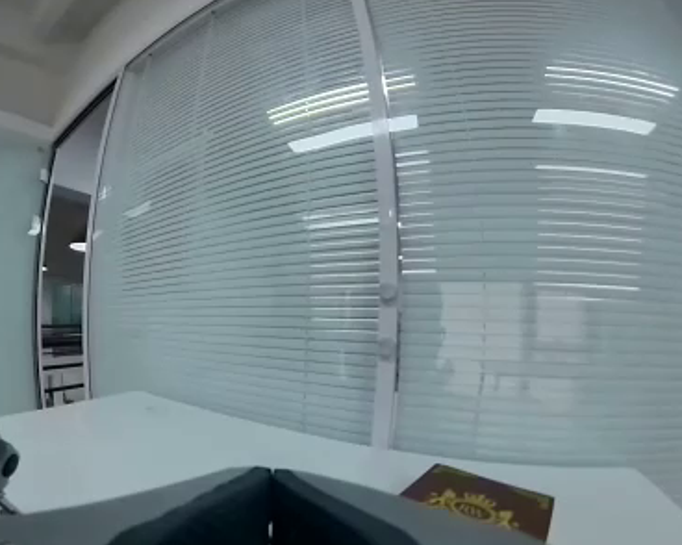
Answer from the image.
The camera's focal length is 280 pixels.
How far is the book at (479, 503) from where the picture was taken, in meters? 0.219
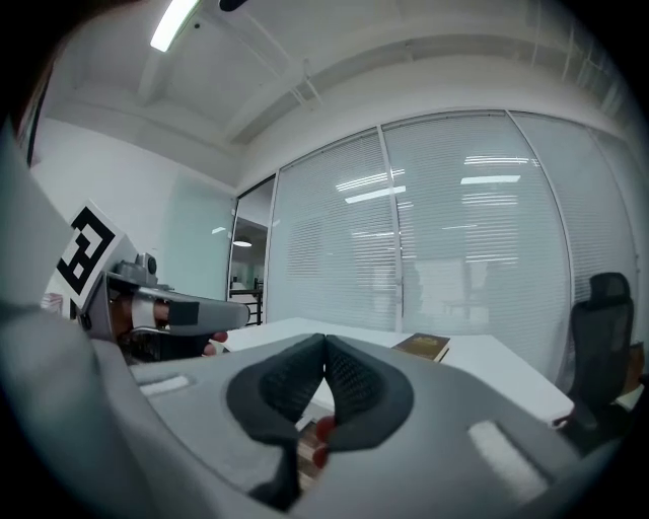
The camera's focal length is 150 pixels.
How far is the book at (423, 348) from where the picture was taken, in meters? 0.401
